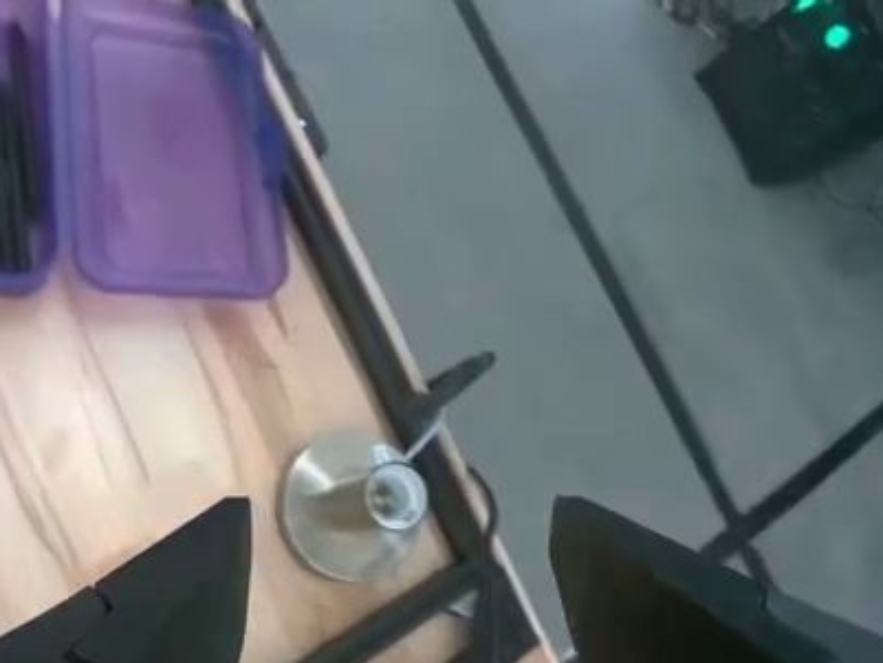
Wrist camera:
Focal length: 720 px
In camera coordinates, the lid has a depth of forty-nine centimetres.
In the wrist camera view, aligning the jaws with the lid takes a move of thirteen centimetres left and four centimetres up.
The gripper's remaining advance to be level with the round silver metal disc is thirty centimetres.
